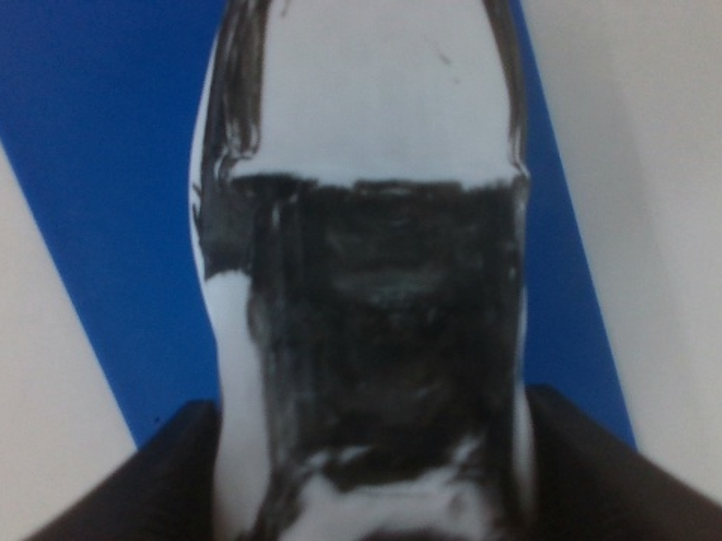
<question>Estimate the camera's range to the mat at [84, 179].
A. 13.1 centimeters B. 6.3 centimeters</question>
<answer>A.</answer>
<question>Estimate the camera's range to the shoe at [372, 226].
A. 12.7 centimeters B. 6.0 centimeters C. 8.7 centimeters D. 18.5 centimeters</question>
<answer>C.</answer>
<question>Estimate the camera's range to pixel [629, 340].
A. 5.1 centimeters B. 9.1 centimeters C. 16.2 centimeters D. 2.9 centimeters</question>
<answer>C.</answer>
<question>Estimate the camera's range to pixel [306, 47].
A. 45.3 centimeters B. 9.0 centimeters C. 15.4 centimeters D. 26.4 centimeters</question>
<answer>B.</answer>
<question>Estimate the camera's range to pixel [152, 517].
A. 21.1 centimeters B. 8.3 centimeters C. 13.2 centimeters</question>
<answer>B.</answer>
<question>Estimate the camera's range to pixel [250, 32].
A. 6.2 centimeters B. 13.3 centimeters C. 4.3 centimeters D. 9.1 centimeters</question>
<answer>D.</answer>
